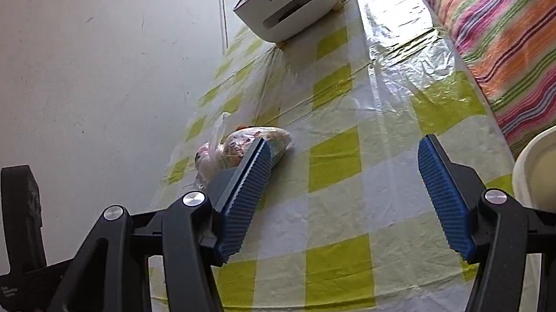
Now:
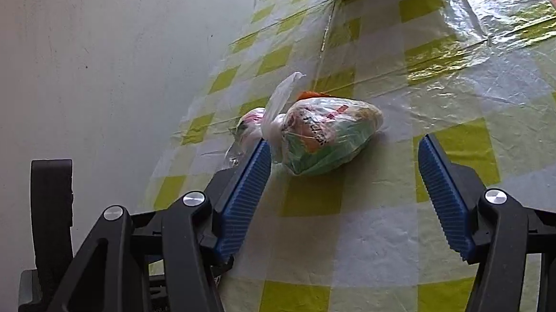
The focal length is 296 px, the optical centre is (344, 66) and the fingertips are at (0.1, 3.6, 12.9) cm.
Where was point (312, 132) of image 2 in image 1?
[236, 152]
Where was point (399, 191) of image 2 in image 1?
[299, 186]
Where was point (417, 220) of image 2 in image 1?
[307, 205]
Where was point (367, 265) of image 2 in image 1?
[278, 241]
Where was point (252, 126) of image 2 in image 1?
[203, 155]
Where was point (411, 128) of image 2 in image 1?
[309, 141]
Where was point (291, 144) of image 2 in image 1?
[226, 163]
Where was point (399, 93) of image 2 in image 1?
[305, 117]
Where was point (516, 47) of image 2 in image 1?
[390, 64]
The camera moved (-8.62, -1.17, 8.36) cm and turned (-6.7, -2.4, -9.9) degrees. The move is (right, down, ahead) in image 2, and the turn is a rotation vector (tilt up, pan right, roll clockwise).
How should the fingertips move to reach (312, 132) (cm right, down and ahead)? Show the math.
In image 1: (236, 152)
Lens distortion: too large to triangulate
Estimated depth ≈ 20.5 cm
Right of the camera ≈ -2.3 cm
Down from the camera ≈ 4.7 cm
Offset = (right, down, depth) − fingertips = (-2.3, 4.7, 20.5) − (0.1, 3.6, 12.9) = (-2.4, 1.1, 7.6) cm
Between the fingers? no
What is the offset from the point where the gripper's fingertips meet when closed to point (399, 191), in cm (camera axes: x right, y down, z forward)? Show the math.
In image 1: (299, 186)
Lens distortion: too large to triangulate
Estimated depth ≈ 18.8 cm
Right of the camera ≈ 3.8 cm
Down from the camera ≈ 8.6 cm
Offset = (right, down, depth) − fingertips = (3.8, 8.6, 18.8) − (0.1, 3.6, 12.9) = (3.7, 5.0, 5.9) cm
Between the fingers? no
